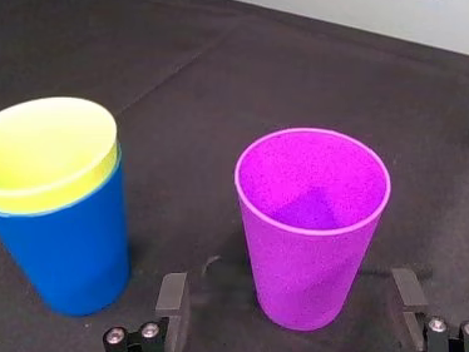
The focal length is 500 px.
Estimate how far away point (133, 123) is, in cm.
37.2
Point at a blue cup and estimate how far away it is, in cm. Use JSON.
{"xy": [65, 242], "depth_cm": 20.0}
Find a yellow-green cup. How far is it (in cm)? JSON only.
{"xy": [40, 150], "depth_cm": 23.4}
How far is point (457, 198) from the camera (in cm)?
30.8
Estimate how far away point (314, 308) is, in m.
0.219
